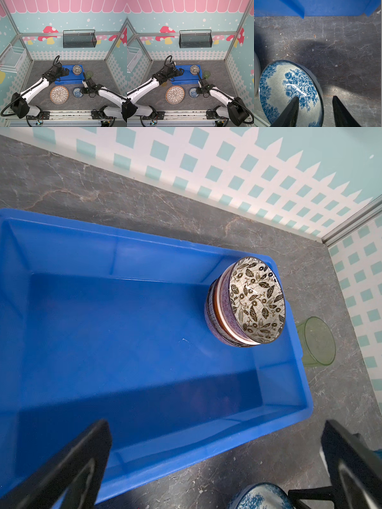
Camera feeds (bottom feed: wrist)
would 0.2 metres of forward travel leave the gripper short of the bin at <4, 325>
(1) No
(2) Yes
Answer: (1)
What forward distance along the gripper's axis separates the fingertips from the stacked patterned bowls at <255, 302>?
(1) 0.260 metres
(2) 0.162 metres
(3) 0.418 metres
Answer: (1)
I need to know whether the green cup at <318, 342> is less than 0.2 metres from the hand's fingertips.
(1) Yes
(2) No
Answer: (2)
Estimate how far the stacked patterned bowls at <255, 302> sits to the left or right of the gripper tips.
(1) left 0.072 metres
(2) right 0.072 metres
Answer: (2)
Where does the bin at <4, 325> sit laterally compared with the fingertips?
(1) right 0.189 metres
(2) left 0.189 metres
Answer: (2)
